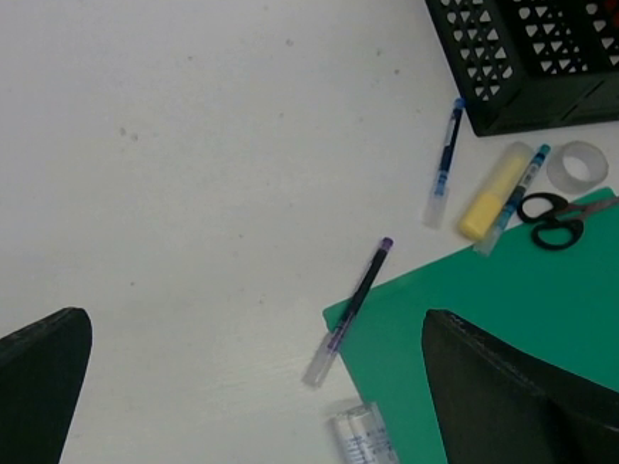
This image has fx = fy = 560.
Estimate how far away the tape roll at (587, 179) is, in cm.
53.7
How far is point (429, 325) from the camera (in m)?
0.145
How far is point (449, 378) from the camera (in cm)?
12.7
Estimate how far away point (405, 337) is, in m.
0.446
